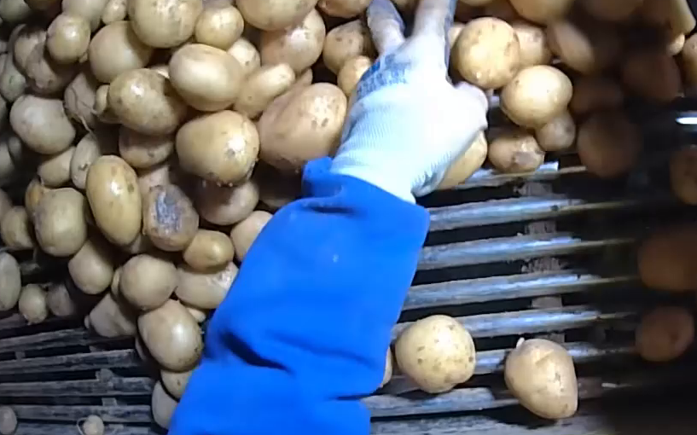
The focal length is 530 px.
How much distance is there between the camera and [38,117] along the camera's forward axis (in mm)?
405

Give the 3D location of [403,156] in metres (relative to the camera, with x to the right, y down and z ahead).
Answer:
(0.031, -0.035, 0.297)

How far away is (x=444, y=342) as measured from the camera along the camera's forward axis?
0.382m

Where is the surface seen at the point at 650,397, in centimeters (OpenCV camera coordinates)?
(25.2, 14.9, 37.0)

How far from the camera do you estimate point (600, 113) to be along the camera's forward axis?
0.357 meters

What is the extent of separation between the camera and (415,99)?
29.9 centimetres

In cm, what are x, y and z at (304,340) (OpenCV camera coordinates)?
(-2.3, 6.1, 26.3)

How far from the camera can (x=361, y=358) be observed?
28.1 centimetres

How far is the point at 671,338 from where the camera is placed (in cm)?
32.9

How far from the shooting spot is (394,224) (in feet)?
0.930

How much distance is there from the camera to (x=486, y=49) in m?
0.322

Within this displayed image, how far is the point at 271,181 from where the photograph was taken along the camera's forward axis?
1.448 feet
